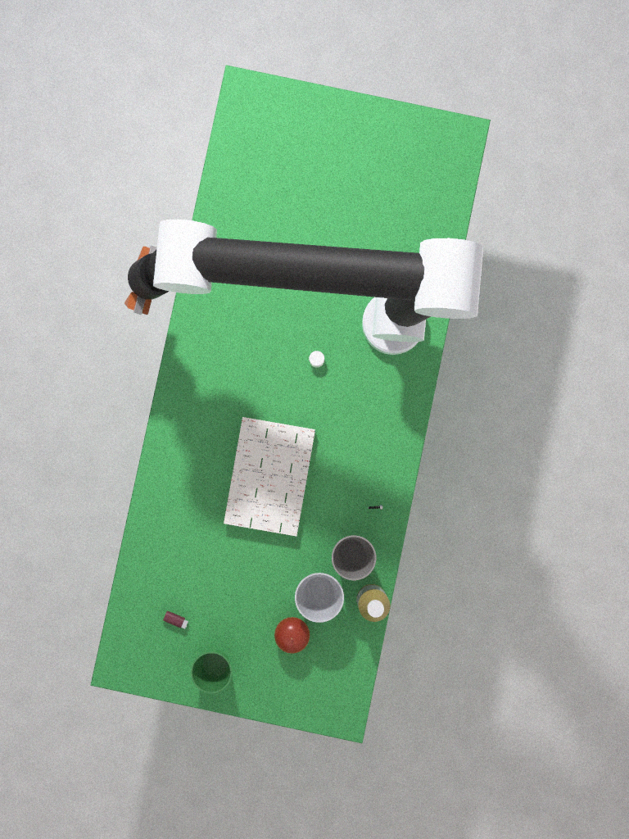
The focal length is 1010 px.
How do the surface at x=213, y=233 and the cup at x=211, y=671 compare, which is closer to the camera? Answer in a sentence.
The surface at x=213, y=233 is nearer the lens.

Who's farther from the camera here, the surface at x=445, y=10 or the plug at x=175, y=619? Answer in a sentence.
It's the surface at x=445, y=10.

Estimate how far from the lens the cylinder at x=316, y=359 is. Measure in feet. Tell me briefly.
Estimated at 6.4 feet.

Please report the distance between the lens and the surface at x=219, y=229. Measure in feet. Answer in a sentence.
It's about 6.6 feet away.

